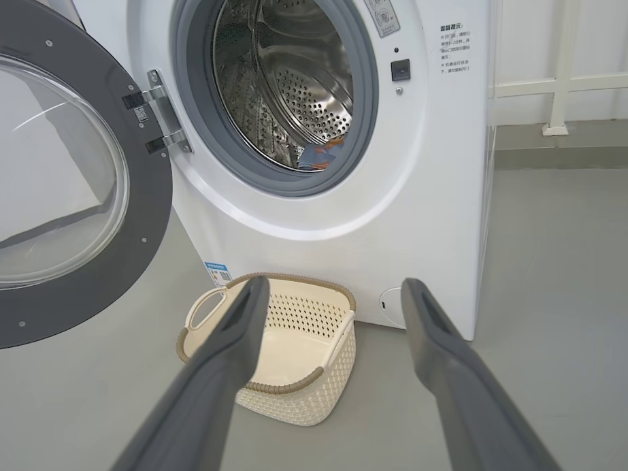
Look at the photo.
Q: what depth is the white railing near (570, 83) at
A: 92.0 cm
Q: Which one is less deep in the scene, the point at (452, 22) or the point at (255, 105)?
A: The point at (452, 22)
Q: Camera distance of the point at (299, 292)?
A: 63.6 cm
